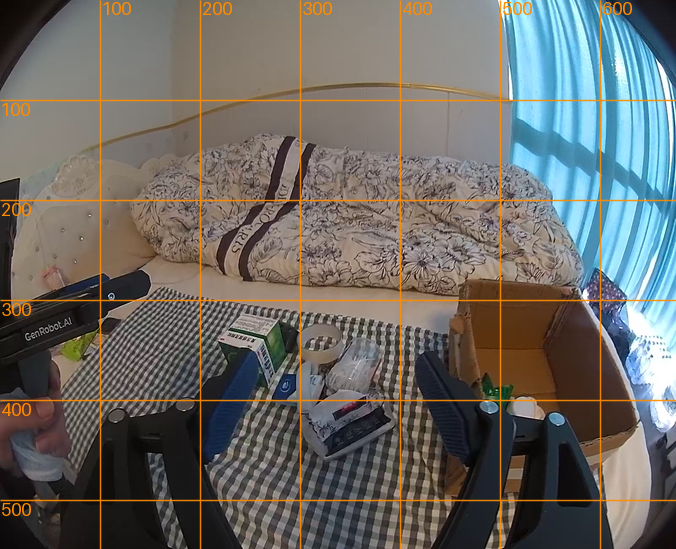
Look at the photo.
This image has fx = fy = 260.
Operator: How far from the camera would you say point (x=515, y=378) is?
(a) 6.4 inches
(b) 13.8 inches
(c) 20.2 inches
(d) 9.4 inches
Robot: b
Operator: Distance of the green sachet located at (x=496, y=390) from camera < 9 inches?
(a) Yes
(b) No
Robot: b
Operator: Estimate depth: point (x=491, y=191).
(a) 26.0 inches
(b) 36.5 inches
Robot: a
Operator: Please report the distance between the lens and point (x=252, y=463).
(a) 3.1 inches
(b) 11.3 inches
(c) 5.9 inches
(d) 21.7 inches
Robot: b
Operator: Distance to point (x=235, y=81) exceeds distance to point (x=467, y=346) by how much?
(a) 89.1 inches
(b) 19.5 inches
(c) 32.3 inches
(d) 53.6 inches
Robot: c
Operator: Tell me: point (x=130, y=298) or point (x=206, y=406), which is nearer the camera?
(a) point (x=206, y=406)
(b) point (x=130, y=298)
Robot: a
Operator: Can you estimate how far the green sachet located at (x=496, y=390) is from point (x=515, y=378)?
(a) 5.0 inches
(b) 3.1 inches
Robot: b
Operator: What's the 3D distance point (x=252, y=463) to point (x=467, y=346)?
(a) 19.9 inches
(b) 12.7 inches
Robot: b
